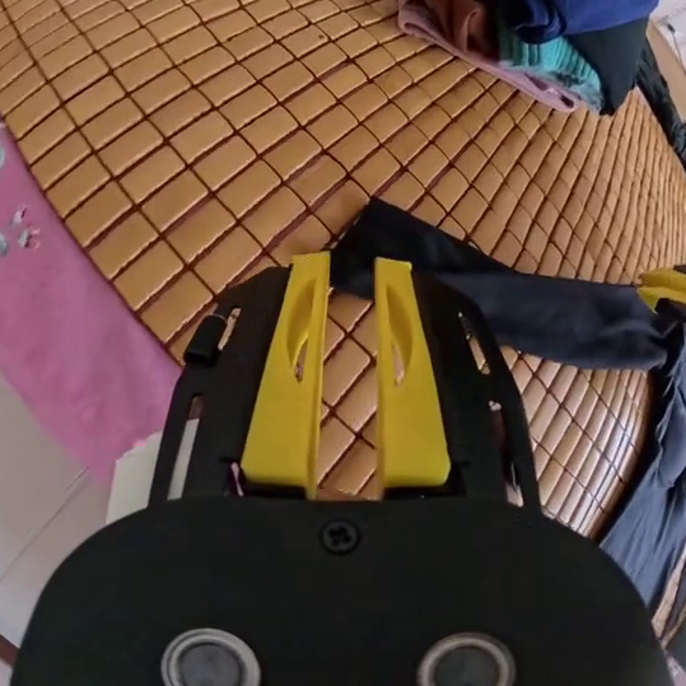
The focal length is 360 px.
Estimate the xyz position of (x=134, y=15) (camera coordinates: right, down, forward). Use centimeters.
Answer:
(-16.3, -22.8, 16.2)

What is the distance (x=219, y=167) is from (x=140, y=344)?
0.379 ft

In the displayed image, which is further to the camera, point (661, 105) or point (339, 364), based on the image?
point (661, 105)

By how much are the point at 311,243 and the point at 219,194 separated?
0.212ft

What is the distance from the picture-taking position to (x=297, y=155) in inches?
8.34

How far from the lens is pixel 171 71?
179 millimetres

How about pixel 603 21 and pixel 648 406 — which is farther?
pixel 648 406

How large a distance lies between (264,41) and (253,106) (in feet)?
0.21

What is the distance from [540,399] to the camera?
27.6 cm

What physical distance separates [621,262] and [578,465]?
0.771ft

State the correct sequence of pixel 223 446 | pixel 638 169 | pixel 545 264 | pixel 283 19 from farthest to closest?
pixel 638 169
pixel 545 264
pixel 283 19
pixel 223 446

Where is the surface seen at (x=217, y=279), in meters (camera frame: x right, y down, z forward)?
(-0.073, -0.034, 0.197)

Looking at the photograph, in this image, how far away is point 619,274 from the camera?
1.092ft

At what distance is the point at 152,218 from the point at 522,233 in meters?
0.29

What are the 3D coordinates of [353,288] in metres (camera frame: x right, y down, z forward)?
(0.006, -0.034, 0.221)

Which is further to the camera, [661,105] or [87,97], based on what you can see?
[661,105]

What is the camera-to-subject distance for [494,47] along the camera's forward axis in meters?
0.22

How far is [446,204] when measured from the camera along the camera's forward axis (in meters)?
0.25

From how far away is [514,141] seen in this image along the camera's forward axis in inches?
11.21

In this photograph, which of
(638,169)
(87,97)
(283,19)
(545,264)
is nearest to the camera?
(87,97)

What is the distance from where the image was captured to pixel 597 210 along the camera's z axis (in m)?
0.32

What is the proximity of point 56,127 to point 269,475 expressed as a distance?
0.24 m

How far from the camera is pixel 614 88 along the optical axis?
240mm
